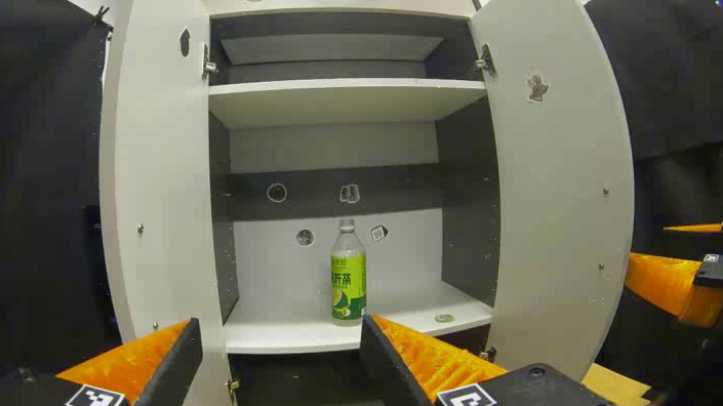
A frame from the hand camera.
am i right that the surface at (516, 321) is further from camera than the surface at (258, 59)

nope

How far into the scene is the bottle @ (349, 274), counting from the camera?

53.6 cm

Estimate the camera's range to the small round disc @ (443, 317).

57.2 cm

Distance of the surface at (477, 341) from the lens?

59.0 cm

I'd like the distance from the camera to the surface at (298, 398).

56.9 cm

